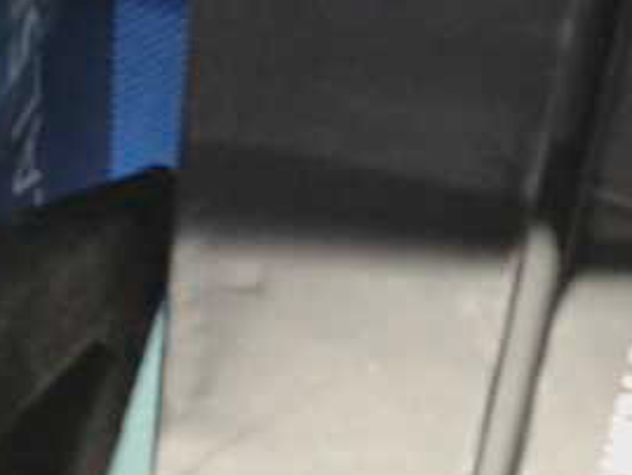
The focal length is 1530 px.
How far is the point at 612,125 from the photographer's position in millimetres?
121

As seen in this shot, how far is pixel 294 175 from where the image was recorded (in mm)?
128

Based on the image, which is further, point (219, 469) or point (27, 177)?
point (27, 177)

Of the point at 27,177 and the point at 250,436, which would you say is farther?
the point at 27,177

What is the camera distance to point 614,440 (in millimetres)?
139

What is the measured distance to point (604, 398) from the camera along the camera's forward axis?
0.137 metres

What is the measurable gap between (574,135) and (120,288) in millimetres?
43

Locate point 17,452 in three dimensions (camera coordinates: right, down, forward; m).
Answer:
(-0.025, 0.018, 0.132)

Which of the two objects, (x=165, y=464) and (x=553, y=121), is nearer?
(x=553, y=121)

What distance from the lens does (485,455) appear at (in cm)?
14.4

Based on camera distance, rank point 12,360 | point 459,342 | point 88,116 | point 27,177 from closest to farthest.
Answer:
point 12,360, point 459,342, point 27,177, point 88,116

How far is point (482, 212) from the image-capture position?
5.01 inches

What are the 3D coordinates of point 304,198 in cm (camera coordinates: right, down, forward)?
(-0.1, -0.3, 12.9)

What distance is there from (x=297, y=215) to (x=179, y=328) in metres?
0.017

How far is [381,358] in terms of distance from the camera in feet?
0.450

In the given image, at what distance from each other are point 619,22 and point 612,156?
0.037ft

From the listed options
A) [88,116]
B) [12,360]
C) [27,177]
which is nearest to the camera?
[12,360]

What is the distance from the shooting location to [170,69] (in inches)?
9.04

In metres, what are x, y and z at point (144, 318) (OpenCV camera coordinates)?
(-0.016, 0.008, 0.148)

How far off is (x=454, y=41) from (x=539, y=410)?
0.038 metres

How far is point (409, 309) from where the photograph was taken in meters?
0.134

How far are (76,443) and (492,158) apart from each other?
0.042 meters

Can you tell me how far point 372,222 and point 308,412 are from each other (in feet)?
0.072
